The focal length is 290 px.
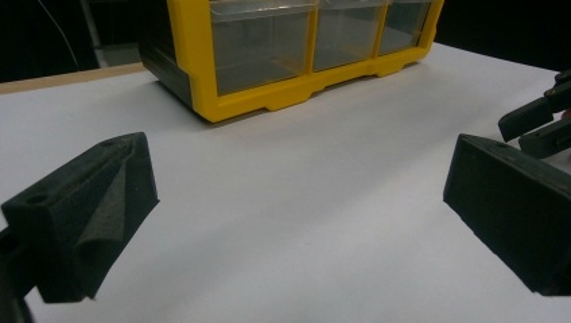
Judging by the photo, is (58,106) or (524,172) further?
(58,106)

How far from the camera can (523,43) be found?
2.450ft

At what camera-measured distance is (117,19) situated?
1.164m

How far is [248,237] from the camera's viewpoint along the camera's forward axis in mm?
176

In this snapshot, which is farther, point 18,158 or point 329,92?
point 329,92

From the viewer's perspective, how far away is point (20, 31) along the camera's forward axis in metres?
1.037

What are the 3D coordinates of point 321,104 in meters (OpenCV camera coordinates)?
(0.040, -0.065, 0.331)

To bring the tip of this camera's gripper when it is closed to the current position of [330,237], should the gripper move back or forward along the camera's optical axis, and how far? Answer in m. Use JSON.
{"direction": "forward", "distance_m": 0.071}

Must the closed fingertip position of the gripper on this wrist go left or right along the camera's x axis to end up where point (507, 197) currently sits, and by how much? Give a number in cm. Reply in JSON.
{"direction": "right", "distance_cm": 5.1}

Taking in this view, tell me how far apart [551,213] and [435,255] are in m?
0.122

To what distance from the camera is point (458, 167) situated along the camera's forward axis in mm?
89

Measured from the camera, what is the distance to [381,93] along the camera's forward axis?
1.195 feet

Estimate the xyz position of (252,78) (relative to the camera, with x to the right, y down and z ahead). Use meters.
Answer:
(-0.032, -0.080, 0.282)

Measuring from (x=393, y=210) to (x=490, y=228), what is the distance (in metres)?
0.124

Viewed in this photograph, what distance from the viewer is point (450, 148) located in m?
0.269

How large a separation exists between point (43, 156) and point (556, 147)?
0.397m

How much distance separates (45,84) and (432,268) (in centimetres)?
42.6

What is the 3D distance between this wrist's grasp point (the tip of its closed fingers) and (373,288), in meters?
0.094

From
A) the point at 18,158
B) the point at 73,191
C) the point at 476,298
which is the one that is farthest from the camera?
the point at 18,158

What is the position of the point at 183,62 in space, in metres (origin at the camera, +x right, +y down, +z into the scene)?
(-0.080, -0.078, 0.228)

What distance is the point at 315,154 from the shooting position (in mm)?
250

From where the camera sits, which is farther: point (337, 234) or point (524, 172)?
point (337, 234)

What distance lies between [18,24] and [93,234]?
1.408m

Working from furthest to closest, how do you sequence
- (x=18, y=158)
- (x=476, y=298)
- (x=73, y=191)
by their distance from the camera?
(x=18, y=158) > (x=476, y=298) > (x=73, y=191)

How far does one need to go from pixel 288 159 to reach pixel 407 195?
95mm

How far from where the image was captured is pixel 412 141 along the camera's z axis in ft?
0.905

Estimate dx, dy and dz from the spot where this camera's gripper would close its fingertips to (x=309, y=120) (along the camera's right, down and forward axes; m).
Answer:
(0.019, -0.038, 0.191)
